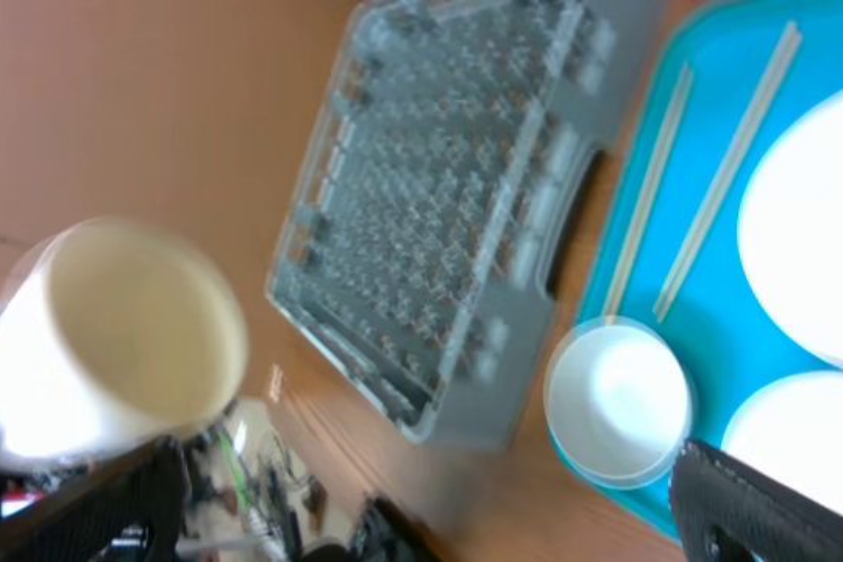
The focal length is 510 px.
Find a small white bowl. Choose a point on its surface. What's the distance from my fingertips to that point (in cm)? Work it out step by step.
Where the fingertips would meet: pixel (425, 465), depth ≈ 9.5 cm
Small white bowl: pixel (620, 406), depth ≈ 41.7 cm
Forward = object depth − fingertip depth = 41.7 − 9.5 = 32.2 cm
Right of the fingertips ≈ 16.1 cm
Down from the fingertips ≈ 7.1 cm
Total distance = √(forward² + right² + down²) = √(32.2² + 16.1² + 7.1²) = 36.7 cm
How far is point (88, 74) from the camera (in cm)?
72.0
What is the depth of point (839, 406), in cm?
28.7
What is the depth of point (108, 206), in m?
0.770
